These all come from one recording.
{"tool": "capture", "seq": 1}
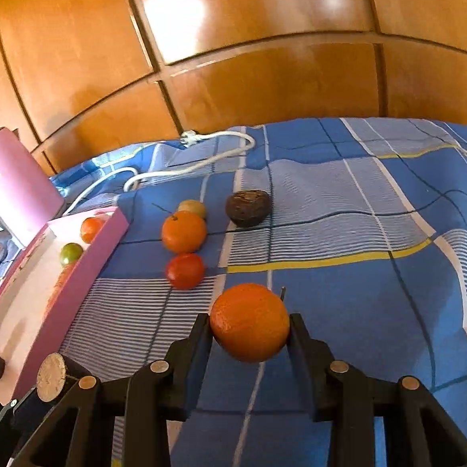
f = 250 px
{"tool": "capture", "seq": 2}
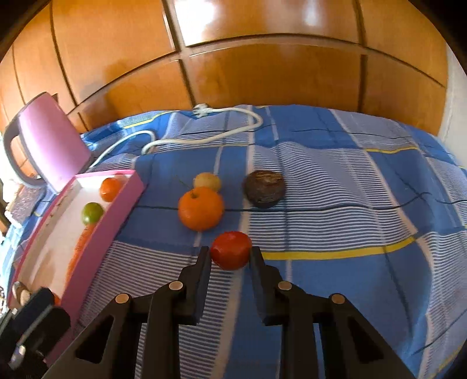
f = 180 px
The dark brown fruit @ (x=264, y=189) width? About 0.040 m
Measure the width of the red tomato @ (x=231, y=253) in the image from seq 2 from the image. About 0.026 m
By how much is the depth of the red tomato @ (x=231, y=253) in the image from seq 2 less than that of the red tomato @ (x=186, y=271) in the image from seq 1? 0.064 m
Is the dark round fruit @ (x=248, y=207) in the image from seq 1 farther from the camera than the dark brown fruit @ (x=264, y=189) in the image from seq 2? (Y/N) Y
